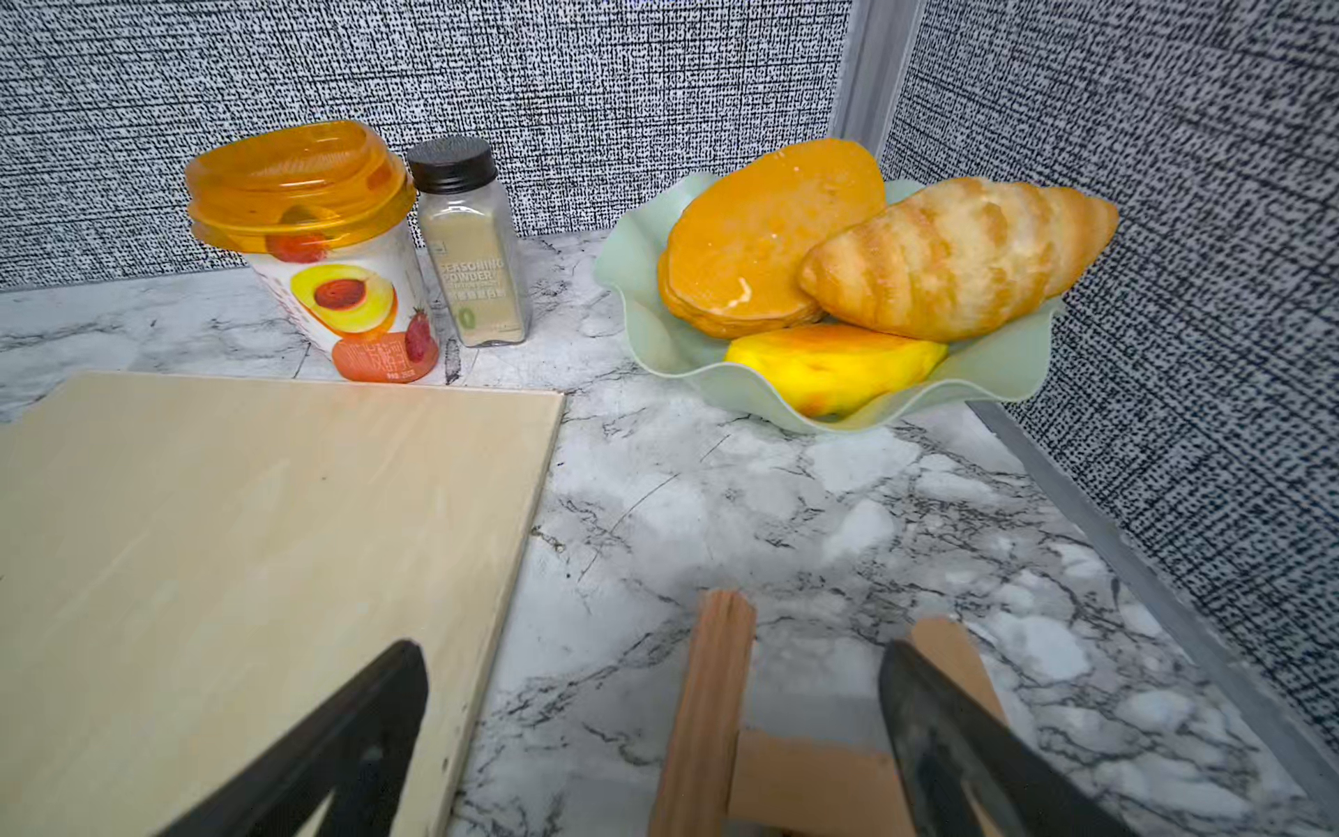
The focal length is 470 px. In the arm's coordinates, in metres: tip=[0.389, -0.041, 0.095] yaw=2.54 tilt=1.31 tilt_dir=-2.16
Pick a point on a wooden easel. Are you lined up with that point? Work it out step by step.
Wooden easel: pixel (811, 789)
Where the gripper would land if lowered vertically: (660, 757)
Error right in the picture ~ 0.042 m
Error up in the picture ~ -0.006 m
Picture right, in the arm's axes = (cos(yaw), sin(yaw)) = (cos(2.54), sin(2.54)) = (-0.824, 0.566)
Picture up, in the arm's axes = (-sin(yaw), cos(yaw)) = (-0.566, -0.824)
Move = error right * picture right + error up * picture up = 0.042 * (-0.824, 0.566) + (-0.006) * (-0.566, -0.824) = (-0.031, 0.029) m
Target = tip + move = (0.389, -0.041) + (-0.031, 0.029) = (0.358, -0.012) m
Length of the move = sqrt((-0.031)**2 + 0.029**2) = 0.042 m
Lined up (within 0.02 m)? 0.042 >= 0.02, so no
